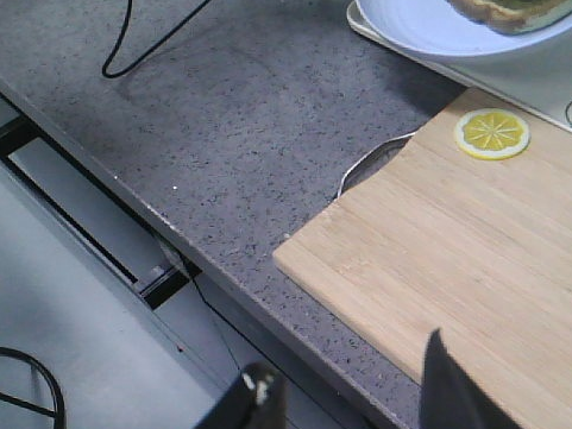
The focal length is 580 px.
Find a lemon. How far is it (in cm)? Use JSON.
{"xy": [490, 133], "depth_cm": 46.7}
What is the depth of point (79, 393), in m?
1.265
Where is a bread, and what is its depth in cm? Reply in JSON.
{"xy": [509, 14], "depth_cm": 47.9}
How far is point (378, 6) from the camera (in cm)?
55.3
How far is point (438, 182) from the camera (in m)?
0.445
